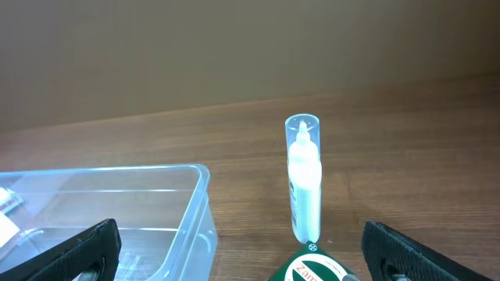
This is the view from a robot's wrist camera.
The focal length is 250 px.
How much reach is still needed along the approach axis to get level with the bottle in cm? Approximately 11.4 centimeters.
How far does the arm still need to advance before the fingertips are even with the container near 56,201 in cm? The container near 56,201 is 18.8 centimeters ahead.
With respect to the gripper, is the bottle located on the left or on the right? Right.
L/R offset to the container near 56,201 from the tips in cm? It's 24.8 centimeters to the left.
